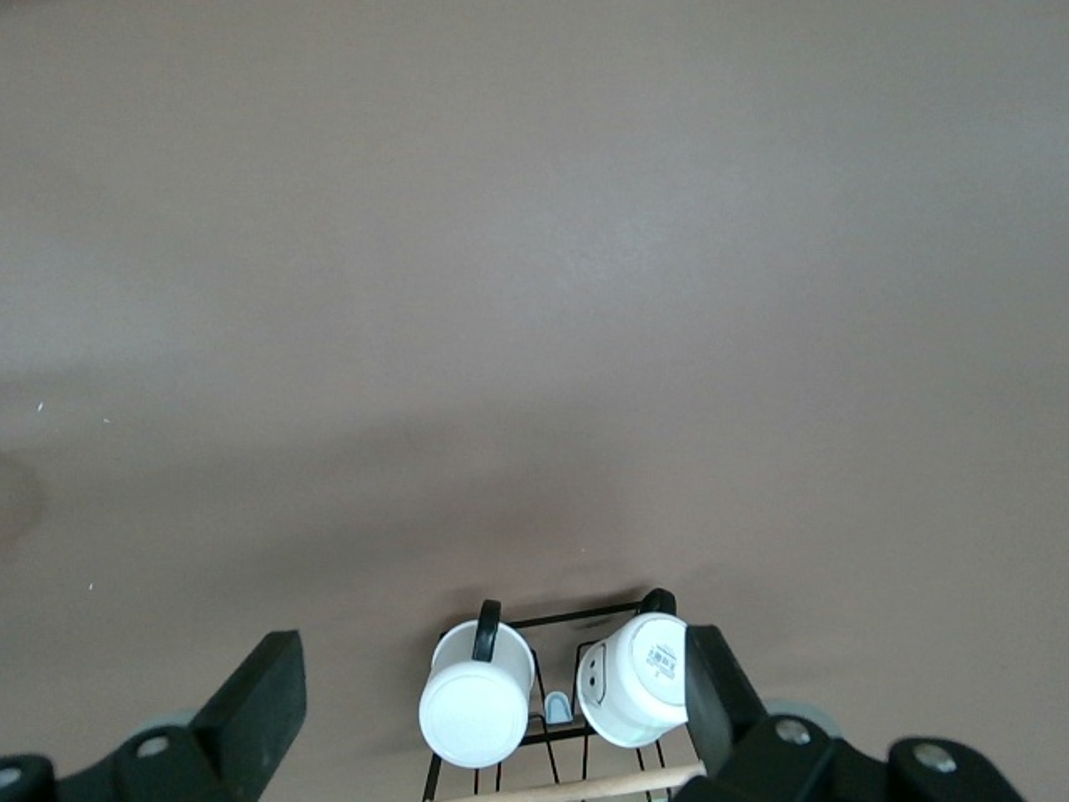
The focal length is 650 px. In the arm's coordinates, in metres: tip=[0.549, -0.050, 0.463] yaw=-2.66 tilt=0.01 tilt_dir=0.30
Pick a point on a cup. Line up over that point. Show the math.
Cup: at (476, 694)
Where the gripper would land: (526, 410)
Offset right in the picture ~ -0.040 m
Offset up in the picture ~ -0.210 m
Picture right, in the arm's axes = (cos(yaw), sin(yaw)) = (cos(-2.66), sin(-2.66)) = (-0.886, -0.463)
Picture up, in the arm's axes = (-sin(yaw), cos(yaw)) = (0.463, -0.886)
Move = offset right * picture right + offset up * picture up = -0.040 * (-0.886, -0.463) + (-0.210) * (0.463, -0.886) = (-0.062, 0.205) m
New position = tip + move = (0.549, -0.050) + (-0.062, 0.205) = (0.487, 0.155) m
Length of the move = sqrt((-0.062)**2 + 0.205**2) = 0.214 m
Already lined up (within 0.02 m)? 0.214 >= 0.02, so no
